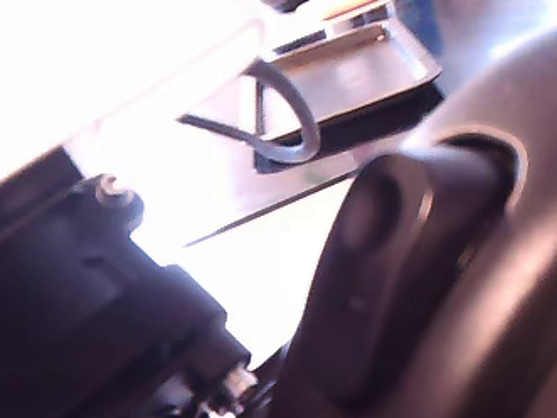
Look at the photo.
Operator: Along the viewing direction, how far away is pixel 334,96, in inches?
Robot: about 29.4 in
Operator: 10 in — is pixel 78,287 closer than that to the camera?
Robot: yes
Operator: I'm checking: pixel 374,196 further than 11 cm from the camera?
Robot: no
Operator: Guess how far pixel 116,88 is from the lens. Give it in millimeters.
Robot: about 100 mm
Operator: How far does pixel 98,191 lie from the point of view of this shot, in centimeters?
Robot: about 16.5 cm
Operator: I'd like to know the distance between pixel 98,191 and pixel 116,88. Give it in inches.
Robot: about 2.7 in
